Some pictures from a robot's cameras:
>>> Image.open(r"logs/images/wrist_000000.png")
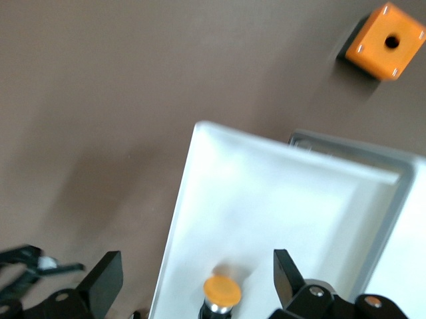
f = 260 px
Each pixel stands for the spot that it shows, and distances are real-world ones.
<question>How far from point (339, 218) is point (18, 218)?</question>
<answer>56.8 cm.</answer>
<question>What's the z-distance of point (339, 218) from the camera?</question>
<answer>24.3 cm.</answer>
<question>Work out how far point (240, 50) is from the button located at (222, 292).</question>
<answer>36.0 cm.</answer>
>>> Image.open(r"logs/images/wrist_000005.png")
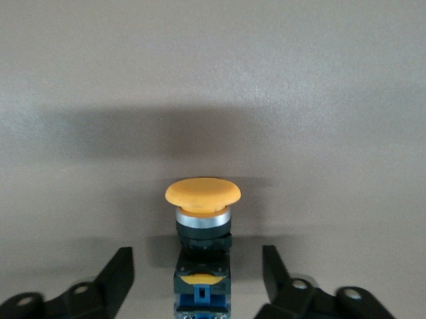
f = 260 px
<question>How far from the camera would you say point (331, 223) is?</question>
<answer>15.3 cm.</answer>
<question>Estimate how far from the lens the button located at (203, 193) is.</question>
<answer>12.9 cm.</answer>
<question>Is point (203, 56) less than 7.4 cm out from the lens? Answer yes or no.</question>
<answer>No.</answer>
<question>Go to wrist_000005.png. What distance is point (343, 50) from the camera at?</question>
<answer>13.7 cm.</answer>
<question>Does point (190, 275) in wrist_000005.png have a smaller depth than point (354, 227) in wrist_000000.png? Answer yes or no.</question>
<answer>Yes.</answer>
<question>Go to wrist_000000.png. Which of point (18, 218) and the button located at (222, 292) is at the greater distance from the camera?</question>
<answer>Point (18, 218).</answer>
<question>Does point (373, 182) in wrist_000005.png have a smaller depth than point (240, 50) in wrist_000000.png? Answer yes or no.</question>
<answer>Yes.</answer>
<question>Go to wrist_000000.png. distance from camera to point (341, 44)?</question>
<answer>42.1 cm.</answer>
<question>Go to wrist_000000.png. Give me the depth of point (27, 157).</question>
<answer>47.1 cm.</answer>
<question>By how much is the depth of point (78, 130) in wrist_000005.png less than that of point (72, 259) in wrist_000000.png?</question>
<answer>37.5 cm.</answer>
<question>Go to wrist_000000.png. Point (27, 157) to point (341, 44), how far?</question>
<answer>58.9 cm.</answer>
